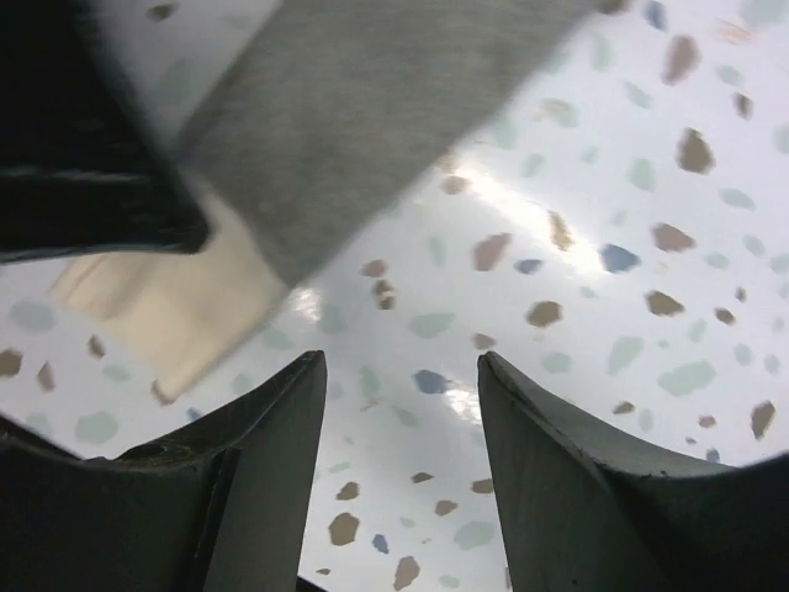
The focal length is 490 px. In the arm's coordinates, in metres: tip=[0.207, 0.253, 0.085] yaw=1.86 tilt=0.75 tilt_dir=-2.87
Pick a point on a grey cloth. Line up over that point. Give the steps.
Grey cloth: pixel (349, 93)
Going straight down, the gripper lands at: (398, 322)
Error right in the image ≈ -0.021 m
Error up in the image ≈ 0.099 m
Image right, in the arm's axes = (cos(yaw), sin(yaw)) = (cos(1.86), sin(1.86)) = (-0.285, 0.958)
Image up, in the arm's axes = (-sin(yaw), cos(yaw)) = (-0.958, -0.285)
Move = error right * image right + error up * image up = -0.021 * (-0.285, 0.958) + 0.099 * (-0.958, -0.285) = (-0.089, -0.048) m
Target = tip + move = (0.207, 0.253) + (-0.089, -0.048) = (0.118, 0.205) m
Distance to move = sqrt((-0.089)^2 + (-0.048)^2) = 0.101 m
Lined up already (within 0.02 m)? 0.101 >= 0.02, so no
